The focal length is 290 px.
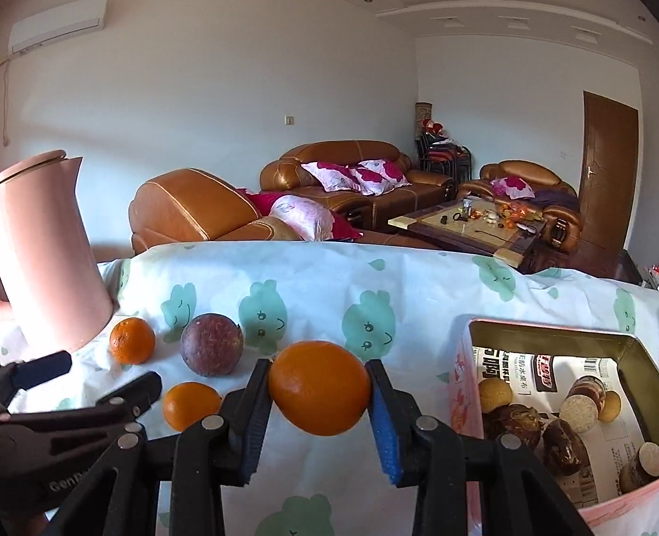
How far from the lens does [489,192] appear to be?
9.572ft

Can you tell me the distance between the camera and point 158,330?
0.257 m

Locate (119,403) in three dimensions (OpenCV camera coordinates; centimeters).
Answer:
(-9.4, 5.9, 9.4)

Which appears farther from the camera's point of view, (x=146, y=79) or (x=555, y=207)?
(x=555, y=207)

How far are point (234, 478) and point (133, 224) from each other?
1.994 meters

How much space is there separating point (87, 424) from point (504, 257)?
145.9 centimetres

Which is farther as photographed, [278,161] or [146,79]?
[278,161]

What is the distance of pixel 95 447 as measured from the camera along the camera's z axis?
0.199 feet

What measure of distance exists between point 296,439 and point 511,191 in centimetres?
351.0

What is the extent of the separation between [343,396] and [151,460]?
66 mm

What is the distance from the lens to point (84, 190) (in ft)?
4.783

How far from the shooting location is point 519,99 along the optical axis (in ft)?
9.394

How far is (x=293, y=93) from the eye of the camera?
8.141ft

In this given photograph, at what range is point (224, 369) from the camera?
194 mm

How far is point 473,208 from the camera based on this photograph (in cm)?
186.9

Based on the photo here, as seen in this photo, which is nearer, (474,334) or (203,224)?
(474,334)

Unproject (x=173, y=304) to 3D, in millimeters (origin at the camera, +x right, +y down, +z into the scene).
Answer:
(-158, 35, 264)
